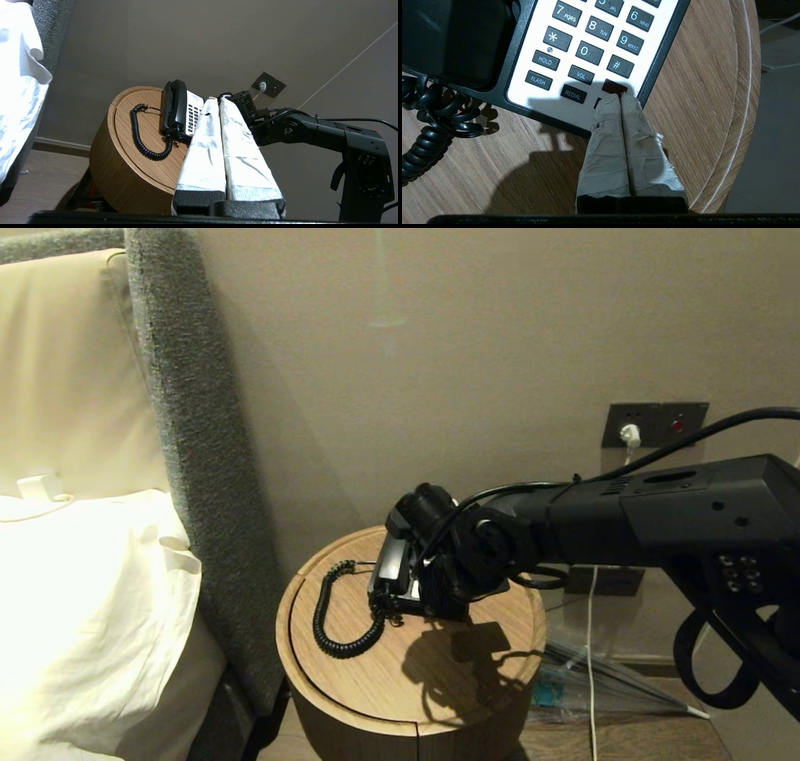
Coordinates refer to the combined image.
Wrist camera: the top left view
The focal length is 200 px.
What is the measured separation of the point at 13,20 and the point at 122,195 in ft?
1.316

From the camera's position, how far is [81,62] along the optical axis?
69.6 cm

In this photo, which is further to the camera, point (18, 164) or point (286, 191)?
point (286, 191)

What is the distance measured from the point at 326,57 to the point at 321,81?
153 millimetres

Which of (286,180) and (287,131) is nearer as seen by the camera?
(287,131)

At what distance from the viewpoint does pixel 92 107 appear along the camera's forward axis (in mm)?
851

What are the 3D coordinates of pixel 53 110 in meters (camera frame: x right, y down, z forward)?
(-0.600, -0.011, 0.823)

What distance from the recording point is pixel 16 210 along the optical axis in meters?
0.745

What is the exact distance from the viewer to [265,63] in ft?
2.894

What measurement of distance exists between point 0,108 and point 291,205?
45.52 inches

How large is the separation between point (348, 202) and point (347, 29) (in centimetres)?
76.2

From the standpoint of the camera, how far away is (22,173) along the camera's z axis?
833 mm

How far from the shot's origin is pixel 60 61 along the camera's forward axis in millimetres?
678

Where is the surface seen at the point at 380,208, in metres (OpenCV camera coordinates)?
(0.324, 0.171, 0.362)

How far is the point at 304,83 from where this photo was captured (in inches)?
40.41

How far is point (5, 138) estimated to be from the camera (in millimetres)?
346

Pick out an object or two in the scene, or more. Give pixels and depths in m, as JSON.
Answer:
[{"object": "handset", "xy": [175, 105], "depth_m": 0.585}]

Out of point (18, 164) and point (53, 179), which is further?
point (53, 179)
